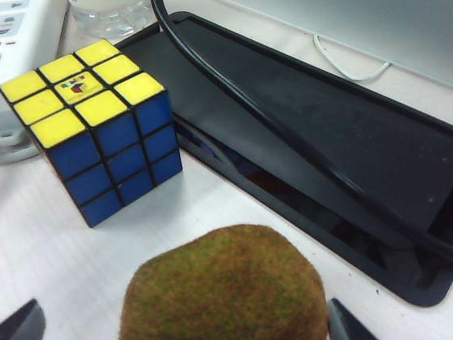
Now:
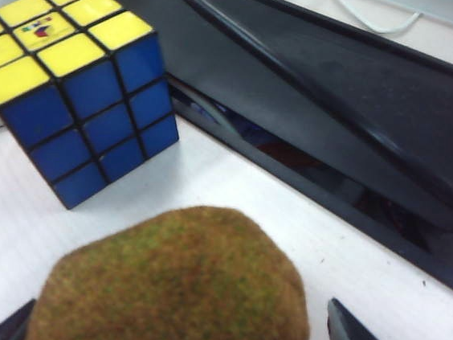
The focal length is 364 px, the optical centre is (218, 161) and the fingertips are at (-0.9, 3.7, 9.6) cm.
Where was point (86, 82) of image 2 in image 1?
[112, 129]
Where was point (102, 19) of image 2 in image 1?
[124, 79]
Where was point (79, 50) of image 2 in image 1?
[107, 104]
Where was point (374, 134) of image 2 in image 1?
[336, 173]
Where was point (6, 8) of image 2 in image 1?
[47, 66]
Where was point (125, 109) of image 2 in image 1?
[141, 148]
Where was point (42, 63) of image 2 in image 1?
[79, 114]
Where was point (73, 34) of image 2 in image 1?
[102, 90]
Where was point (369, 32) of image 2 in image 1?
[346, 80]
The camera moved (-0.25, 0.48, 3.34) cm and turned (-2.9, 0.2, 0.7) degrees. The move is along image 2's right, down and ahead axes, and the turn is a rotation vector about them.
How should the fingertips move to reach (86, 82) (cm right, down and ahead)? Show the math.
In image 1: (112, 129)
Lens distortion: small
Without the rotation = (112, 129) rotated by (2.9, -0.2, -0.7) degrees = (110, 112)
Parallax in y = 112 - 82 = 30 px
Pixels from centre = 112 - 161 = -49 px
Depth = (focal length * move down - pixels from centre * move ahead) / parallax = (364 * 0.48 - (-49) * 3.34) / 30 = (174.72 - (-163.66)) / 30 = 338.38 / 30 = 11.3 cm
Right of the camera = (x - centre x) * depth / focal length = (86 - 218) * 11.3 / 364 = -4.1 cm
Down from the camera = (y - centre y) * depth / focal length = (82 - 161) * 11.3 / 364 = -2.5 cm
Offset = (right, down, depth) - fingertips = (-4.1, -2.5, 11.3) - (-0.9, 3.7, 9.6) = (-3.2, -6.2, 1.7) cm
Between the fingers? no
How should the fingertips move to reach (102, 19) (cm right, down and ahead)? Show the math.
In image 1: (124, 79)
Lens distortion: small
Without the rotation = (124, 79) rotated by (2.9, -0.2, -0.7) degrees = (120, 61)
Parallax in y = 61 - 19 = 42 px
Pixels from centre = 61 - 161 = -100 px
Depth = (focal length * move down - pixels from centre * move ahead) / parallax = (364 * 0.48 - (-100) * 3.34) / 42 = (174.72 - (-334)) / 42 = 508.72 / 42 = 12.1 cm
Right of the camera = (x - centre x) * depth / focal length = (102 - 218) * 12.1 / 364 = -3.9 cm
Down from the camera = (y - centre y) * depth / focal length = (19 - 161) * 12.1 / 364 = -4.7 cm
Offset = (right, down, depth) - fingertips = (-3.9, -4.7, 12.1) - (-0.9, 3.7, 9.6) = (-3.0, -8.4, 2.5) cm
Between the fingers? no
